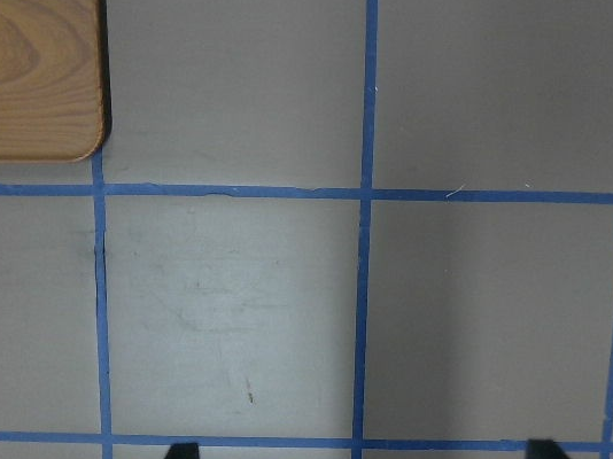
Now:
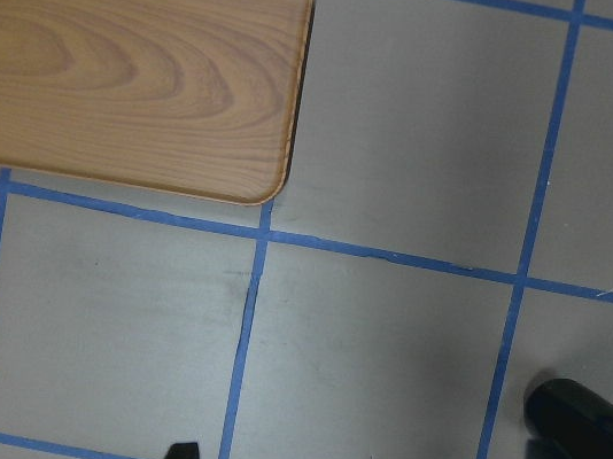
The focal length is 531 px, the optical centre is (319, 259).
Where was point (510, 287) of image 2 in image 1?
[357, 202]
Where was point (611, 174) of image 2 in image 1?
[439, 70]
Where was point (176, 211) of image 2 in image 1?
[6, 180]
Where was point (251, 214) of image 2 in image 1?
[82, 170]
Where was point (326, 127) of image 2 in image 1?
[140, 69]
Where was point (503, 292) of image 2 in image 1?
[351, 208]
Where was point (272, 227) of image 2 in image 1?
[106, 181]
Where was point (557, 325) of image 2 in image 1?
[411, 233]
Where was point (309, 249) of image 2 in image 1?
[147, 197]
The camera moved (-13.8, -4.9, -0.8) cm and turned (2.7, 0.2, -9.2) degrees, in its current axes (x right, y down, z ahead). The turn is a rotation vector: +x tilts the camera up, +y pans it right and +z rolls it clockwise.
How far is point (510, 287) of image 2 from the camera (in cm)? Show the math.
Match in image 1: (357, 202)
Lens distortion: small
Without the rotation = (357, 202) rotated by (-2.7, -0.2, 9.2) degrees = (362, 234)
Shift in x = 362 - 510 = -148 px
Pixels from centre = 362 - 319 = 43 px
Depth = (focal length * move right - pixels from centre * move ahead) / shift = (531 * (-13.8) - 43 * (-0.8)) / (-148) = (-7327.8 - (-34.4)) / (-148) = -7293.4 / (-148) = 49.3 cm
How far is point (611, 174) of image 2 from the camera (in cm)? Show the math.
Match in image 1: (439, 70)
Lens distortion: small
Without the rotation = (439, 70) rotated by (-2.7, -0.2, 9.2) degrees = (462, 119)
Shift in x = 462 - 611 = -149 px
Pixels from centre = 462 - 319 = 143 px
Depth = (focal length * move right - pixels from centre * move ahead) / shift = (531 * (-13.8) - 143 * (-0.8)) / (-149) = (-7327.8 - (-114.4)) / (-149) = -7213.4 / (-149) = 48.4 cm
